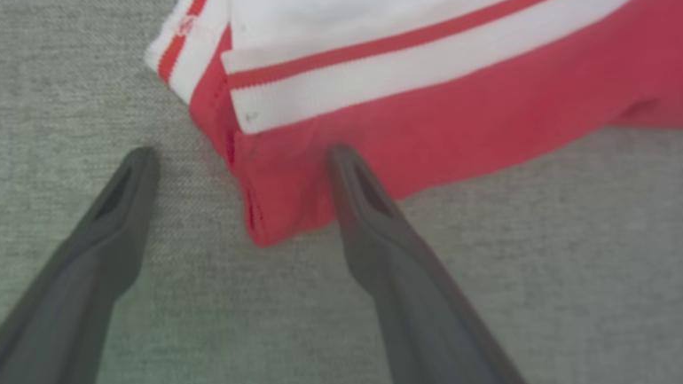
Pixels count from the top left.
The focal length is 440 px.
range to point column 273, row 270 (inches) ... 4.3
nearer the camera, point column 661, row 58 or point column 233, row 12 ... point column 233, row 12
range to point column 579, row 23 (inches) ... 4.7
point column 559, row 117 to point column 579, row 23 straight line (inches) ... 1.0
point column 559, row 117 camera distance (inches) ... 4.7
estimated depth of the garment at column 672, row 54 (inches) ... 4.9
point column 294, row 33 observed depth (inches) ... 4.1
